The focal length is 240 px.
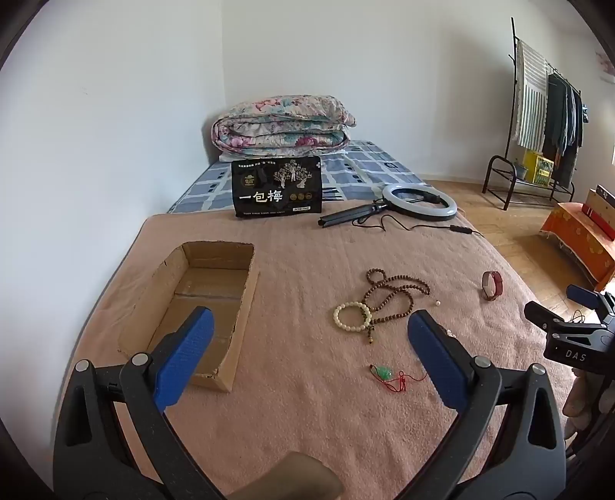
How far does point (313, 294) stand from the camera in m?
0.402

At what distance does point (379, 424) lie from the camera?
0.706 feet

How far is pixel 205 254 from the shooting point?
43.8 centimetres

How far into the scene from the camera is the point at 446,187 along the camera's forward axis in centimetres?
169.3

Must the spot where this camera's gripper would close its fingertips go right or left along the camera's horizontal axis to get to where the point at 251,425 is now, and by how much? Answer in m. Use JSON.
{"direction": "left", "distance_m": 0.068}

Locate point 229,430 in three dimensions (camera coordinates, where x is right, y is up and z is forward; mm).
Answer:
(-96, -230, 209)

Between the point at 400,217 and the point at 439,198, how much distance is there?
204 millimetres

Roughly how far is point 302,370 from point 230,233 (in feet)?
1.261

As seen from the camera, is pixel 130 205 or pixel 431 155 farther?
pixel 431 155

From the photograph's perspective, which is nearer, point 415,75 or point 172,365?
point 172,365

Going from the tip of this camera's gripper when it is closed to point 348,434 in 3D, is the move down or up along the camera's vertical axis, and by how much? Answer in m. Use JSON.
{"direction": "down", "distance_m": 0.191}

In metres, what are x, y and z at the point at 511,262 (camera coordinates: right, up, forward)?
(1.077, -0.107, 0.906)

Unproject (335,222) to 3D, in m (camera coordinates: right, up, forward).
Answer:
(0.068, 0.050, 0.583)

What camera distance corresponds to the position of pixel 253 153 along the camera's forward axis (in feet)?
3.738

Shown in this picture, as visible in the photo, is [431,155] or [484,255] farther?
[431,155]

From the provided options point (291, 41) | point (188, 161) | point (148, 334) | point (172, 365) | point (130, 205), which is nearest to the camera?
point (172, 365)

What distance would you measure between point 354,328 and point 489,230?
1351 mm

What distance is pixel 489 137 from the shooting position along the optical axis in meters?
1.554

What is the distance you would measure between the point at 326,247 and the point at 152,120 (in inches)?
27.63

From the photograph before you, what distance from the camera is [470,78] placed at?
4.140 feet

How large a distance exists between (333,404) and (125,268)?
0.527 m

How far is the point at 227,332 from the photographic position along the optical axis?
1.076 ft

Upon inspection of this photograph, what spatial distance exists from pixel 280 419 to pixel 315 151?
1189 millimetres

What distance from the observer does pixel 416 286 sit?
38.8cm

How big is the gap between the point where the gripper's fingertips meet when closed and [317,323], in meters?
0.238

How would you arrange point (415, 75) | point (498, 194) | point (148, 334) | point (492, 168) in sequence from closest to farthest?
1. point (148, 334)
2. point (415, 75)
3. point (492, 168)
4. point (498, 194)

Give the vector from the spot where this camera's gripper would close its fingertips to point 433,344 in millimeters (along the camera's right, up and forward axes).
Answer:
(52, -7, -48)
